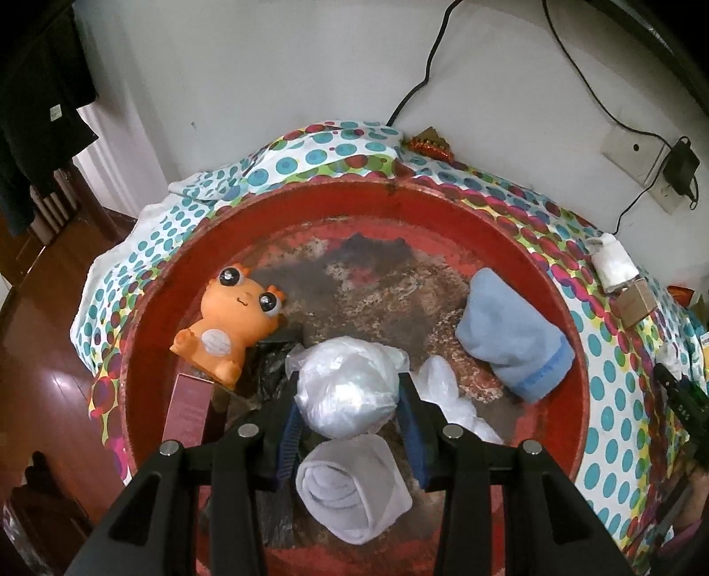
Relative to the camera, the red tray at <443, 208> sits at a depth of eight inches.
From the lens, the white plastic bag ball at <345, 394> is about four inches away.
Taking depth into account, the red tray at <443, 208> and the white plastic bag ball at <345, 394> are seven inches apart.
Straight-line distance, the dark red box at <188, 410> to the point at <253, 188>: nine inches.
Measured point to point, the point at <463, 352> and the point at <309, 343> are four inches apart.
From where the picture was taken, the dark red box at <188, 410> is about five inches away.
